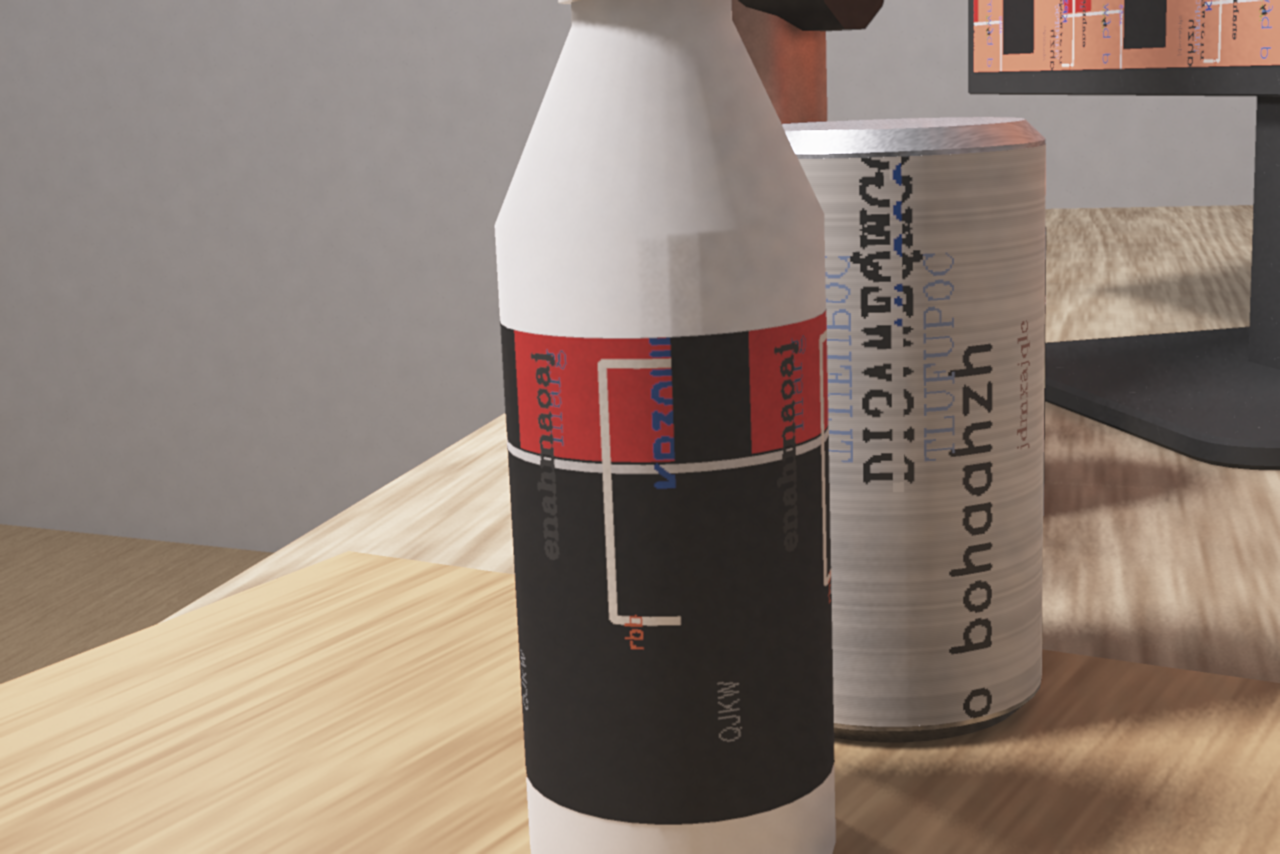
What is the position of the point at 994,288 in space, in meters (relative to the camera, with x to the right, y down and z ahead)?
(0.068, -0.027, 0.328)

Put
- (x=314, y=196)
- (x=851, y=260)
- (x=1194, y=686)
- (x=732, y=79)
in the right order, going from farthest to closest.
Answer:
(x=314, y=196), (x=1194, y=686), (x=851, y=260), (x=732, y=79)

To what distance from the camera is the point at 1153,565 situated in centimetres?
46.1

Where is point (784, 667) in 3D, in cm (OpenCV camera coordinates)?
(2.3, 3.9, 27.8)

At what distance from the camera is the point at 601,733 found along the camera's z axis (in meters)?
0.277

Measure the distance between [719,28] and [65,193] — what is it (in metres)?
3.781

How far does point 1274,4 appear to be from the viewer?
646mm

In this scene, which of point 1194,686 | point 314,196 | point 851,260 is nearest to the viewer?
point 851,260

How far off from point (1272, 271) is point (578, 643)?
489 millimetres

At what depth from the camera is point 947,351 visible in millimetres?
327

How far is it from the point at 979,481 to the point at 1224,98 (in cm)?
258.2

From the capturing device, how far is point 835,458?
333 millimetres

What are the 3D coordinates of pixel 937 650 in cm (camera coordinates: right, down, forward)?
(5.9, 4.4, 33.8)

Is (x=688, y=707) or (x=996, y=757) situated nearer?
(x=688, y=707)

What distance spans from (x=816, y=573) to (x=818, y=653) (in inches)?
0.55

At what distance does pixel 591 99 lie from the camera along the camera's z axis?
266 millimetres

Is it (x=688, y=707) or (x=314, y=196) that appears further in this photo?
(x=314, y=196)

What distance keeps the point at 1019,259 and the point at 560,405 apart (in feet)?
0.362

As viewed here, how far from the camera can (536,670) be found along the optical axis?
0.937 ft

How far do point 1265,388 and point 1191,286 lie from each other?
0.377m

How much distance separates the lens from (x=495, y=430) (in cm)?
67.4

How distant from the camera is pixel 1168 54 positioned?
72.2 cm
